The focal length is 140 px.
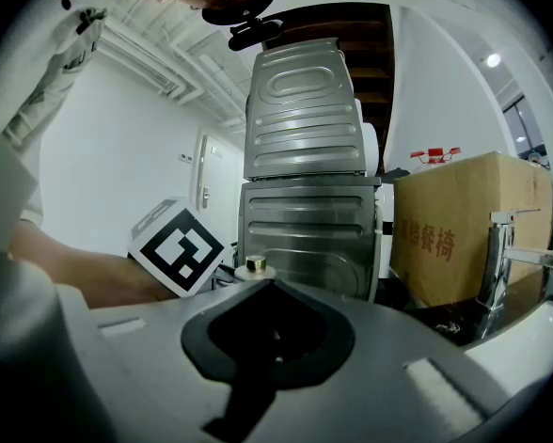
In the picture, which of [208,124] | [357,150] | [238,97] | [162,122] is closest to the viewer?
[357,150]

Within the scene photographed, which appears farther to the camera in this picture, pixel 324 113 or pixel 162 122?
pixel 162 122

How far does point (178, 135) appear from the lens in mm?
1429

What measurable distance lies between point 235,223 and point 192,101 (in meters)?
2.214

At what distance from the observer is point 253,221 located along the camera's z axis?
1.772 ft

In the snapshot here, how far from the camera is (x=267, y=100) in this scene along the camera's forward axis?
496 millimetres

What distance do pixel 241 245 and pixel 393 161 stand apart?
1967 millimetres

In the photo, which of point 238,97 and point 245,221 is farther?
point 238,97

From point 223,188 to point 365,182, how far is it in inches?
90.78

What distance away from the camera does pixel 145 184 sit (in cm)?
116.6

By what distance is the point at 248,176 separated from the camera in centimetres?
53.8

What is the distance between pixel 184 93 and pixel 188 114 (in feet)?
1.038

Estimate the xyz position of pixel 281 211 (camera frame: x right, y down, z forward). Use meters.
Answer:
(0.019, -0.037, 0.502)

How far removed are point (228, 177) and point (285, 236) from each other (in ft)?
7.464

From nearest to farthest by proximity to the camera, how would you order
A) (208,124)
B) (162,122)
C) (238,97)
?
1. (162,122)
2. (238,97)
3. (208,124)

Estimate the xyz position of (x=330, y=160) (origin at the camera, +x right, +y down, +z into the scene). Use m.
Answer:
(0.185, -0.206, 0.439)

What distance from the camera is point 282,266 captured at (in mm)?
508

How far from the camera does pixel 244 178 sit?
0.547 meters

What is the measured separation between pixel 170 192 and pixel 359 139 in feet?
6.284

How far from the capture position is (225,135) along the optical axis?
86.70 inches

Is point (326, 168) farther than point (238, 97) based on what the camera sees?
No

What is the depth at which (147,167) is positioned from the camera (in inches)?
45.42

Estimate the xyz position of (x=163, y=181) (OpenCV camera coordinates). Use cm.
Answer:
(-133.7, -45.8, 136.1)
